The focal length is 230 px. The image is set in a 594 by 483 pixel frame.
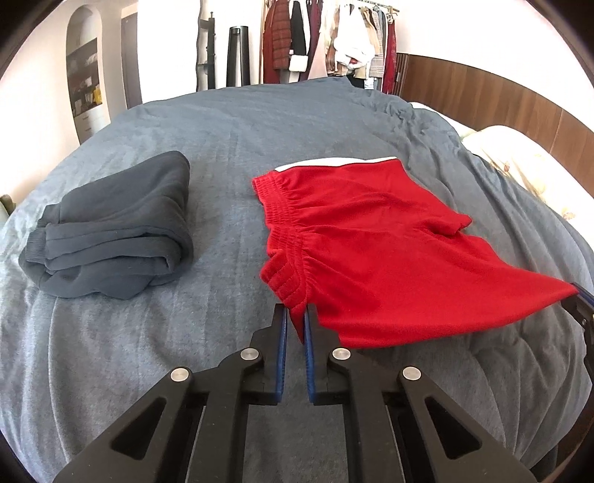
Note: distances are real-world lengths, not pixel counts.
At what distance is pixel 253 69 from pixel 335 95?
883 millimetres

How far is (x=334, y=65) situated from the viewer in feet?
3.73

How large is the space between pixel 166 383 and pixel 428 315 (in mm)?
174

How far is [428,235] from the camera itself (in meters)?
0.22

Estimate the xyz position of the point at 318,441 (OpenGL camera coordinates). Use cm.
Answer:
(1.5, -11.7, -10.5)

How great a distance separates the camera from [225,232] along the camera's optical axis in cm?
24.3

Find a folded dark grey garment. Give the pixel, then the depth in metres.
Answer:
(111,230), 0.156 metres

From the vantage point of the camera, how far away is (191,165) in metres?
0.35

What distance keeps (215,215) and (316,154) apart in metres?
0.24

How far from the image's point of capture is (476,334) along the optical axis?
0.15m

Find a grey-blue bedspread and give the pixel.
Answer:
(260, 123)

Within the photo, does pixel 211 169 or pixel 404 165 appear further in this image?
pixel 404 165

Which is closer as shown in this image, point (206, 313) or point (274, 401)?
point (274, 401)

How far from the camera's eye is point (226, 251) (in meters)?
0.22

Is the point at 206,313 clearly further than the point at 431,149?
No

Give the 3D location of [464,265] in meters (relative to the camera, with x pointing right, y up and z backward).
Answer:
(0.180, -0.014, -0.193)

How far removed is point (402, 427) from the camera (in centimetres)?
5.0

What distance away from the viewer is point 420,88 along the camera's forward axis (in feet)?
3.51

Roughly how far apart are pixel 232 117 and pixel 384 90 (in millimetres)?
1395
